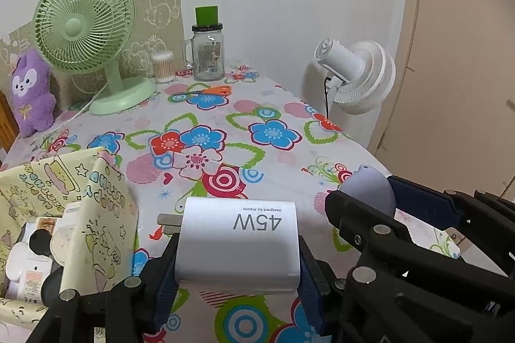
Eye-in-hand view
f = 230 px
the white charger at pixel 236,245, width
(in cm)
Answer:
Around 5.4 cm
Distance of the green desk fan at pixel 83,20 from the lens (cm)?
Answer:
Around 24.8 cm
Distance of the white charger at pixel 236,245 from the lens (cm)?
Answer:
Around 9.9 cm
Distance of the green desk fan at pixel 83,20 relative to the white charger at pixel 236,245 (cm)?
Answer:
Around 41.7 cm
